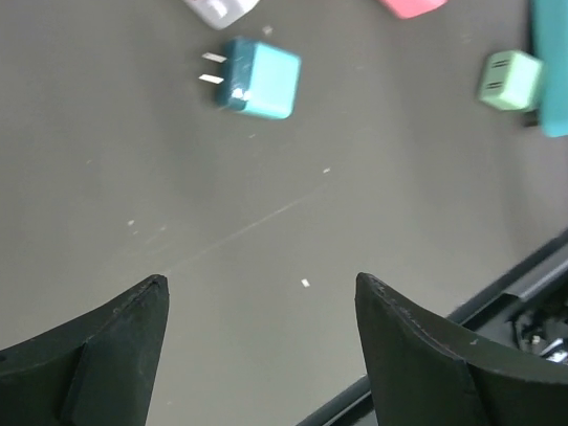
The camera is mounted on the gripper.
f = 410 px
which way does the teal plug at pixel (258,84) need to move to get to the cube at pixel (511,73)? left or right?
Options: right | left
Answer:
right
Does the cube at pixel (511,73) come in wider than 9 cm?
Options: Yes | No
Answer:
No
